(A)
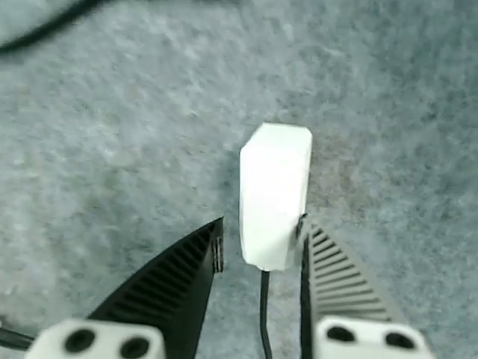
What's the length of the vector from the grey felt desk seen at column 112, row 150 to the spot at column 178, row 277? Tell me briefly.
Roughly 6.6 centimetres.
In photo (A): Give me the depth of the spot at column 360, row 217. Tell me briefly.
Somewhere near 14.5 centimetres.
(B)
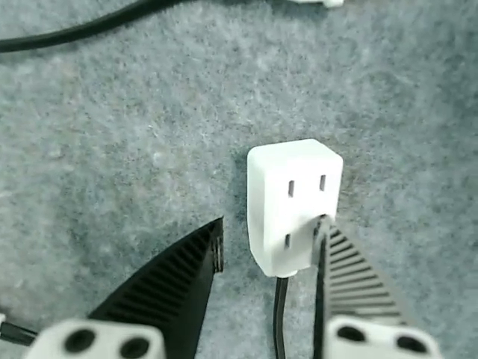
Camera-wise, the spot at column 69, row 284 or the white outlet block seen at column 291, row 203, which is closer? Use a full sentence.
The nearer one is the white outlet block seen at column 291, row 203.
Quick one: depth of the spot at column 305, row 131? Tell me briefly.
Somewhere near 12.6 centimetres.
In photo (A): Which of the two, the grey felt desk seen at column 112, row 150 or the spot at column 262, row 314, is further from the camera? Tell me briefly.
That would be the spot at column 262, row 314.
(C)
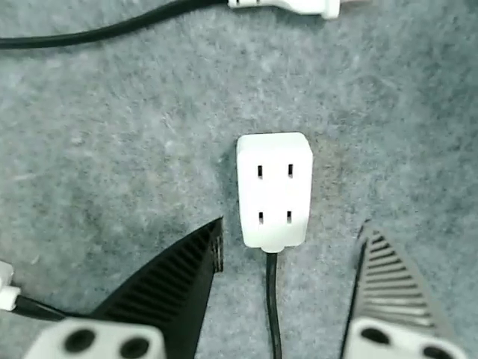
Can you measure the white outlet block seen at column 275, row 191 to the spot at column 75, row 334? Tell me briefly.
~8.4 centimetres
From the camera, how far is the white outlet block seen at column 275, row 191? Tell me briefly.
That's 13.4 centimetres.
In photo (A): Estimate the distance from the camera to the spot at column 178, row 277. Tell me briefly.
Roughly 9.8 centimetres.
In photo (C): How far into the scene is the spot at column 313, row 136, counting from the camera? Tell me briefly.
Maybe 14.6 centimetres.
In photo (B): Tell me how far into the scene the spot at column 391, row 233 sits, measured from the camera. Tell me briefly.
Roughly 14.4 centimetres from the viewpoint.
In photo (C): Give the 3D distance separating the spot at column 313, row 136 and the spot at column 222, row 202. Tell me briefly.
Roughly 5.2 centimetres.
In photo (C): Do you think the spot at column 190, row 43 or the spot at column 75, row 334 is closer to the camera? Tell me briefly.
The closer one is the spot at column 75, row 334.
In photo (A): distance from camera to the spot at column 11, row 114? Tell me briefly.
13.3 centimetres.
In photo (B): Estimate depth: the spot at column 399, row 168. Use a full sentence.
The camera is 13.2 centimetres from the spot at column 399, row 168.
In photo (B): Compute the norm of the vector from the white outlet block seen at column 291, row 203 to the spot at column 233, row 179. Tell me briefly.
Just about 3.1 centimetres.
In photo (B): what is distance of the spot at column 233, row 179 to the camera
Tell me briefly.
I'd say 13.5 centimetres.
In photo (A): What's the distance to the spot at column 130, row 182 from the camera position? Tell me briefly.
Somewhere near 14.3 centimetres.
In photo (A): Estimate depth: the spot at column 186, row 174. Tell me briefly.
14.0 centimetres from the camera.
